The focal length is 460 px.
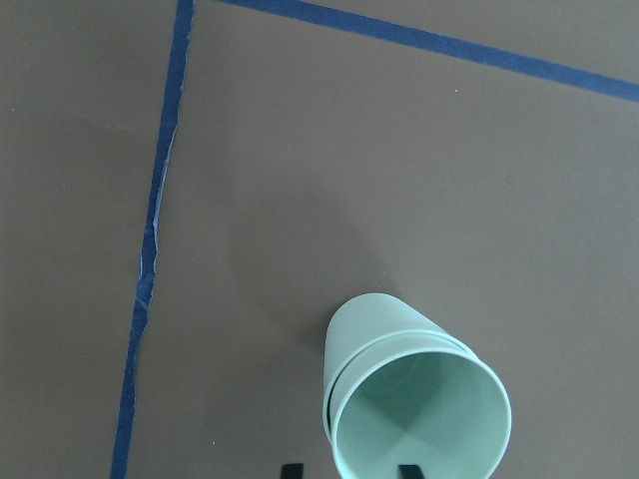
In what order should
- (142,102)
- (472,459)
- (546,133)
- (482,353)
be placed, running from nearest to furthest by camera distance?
(472,459) < (142,102) < (546,133) < (482,353)

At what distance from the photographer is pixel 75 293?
0.269 metres

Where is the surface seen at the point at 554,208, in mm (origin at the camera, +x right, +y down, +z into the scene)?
(143, -20, 282)

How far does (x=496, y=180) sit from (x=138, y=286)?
0.221 m

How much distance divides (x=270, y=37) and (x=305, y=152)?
0.210 ft

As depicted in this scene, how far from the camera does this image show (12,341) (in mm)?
271

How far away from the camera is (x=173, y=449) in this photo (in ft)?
0.956

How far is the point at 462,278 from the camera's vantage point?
28.6 centimetres

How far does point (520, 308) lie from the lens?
293 mm

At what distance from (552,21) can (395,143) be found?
0.366 feet

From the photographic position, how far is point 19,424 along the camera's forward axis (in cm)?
28.1

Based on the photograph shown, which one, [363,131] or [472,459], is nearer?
[472,459]

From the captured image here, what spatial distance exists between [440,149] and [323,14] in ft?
0.326

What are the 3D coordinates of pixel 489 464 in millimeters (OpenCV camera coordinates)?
(76, 99, 206)

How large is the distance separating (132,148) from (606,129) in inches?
10.88

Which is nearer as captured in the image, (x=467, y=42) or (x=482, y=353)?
(x=467, y=42)

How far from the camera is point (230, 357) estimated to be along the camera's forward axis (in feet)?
0.930

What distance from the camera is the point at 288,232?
10.73 inches

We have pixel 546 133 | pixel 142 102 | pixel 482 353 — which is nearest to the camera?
pixel 142 102

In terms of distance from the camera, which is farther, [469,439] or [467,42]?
[467,42]

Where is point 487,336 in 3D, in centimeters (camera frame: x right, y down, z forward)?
(10.7, 6.1, 29.5)

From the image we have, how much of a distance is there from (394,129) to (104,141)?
0.533 ft

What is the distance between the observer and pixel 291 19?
251 mm
